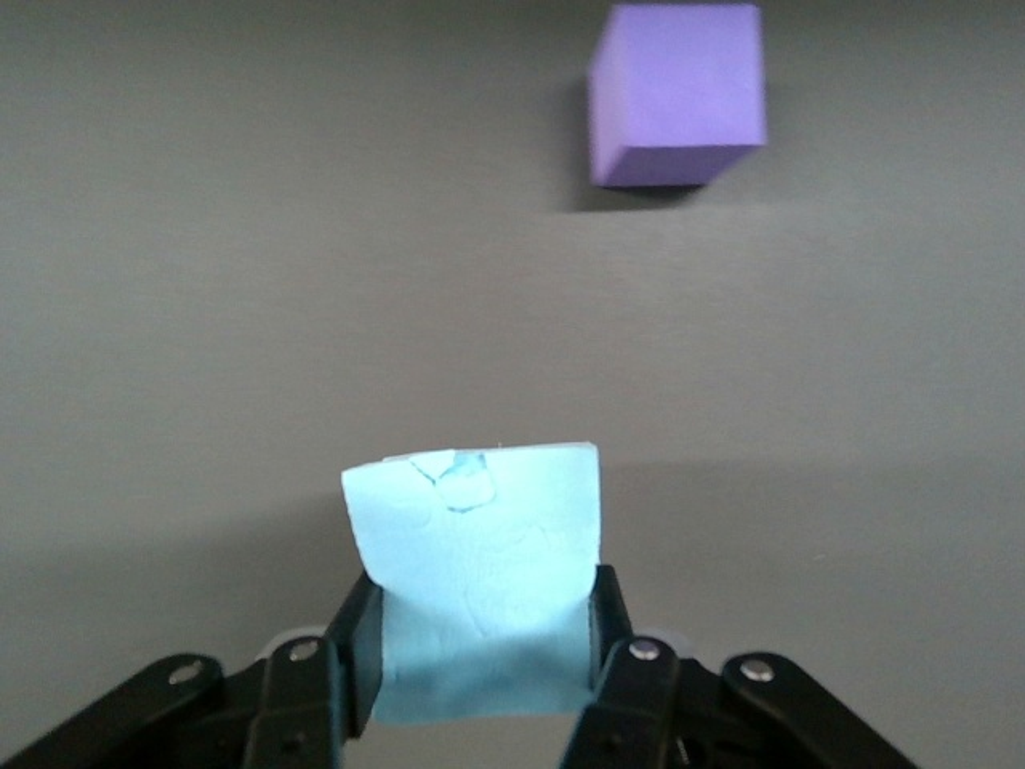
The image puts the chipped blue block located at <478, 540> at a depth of 5.6 in.
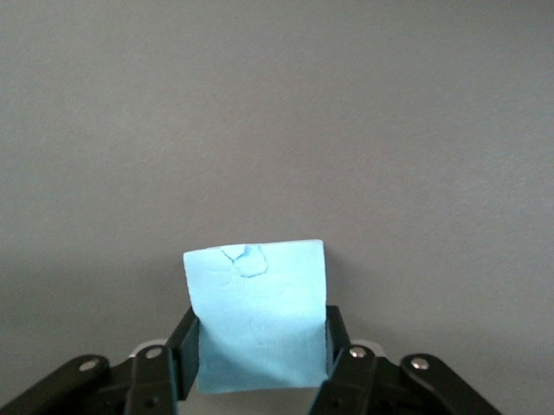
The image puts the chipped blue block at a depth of 5.7 in.
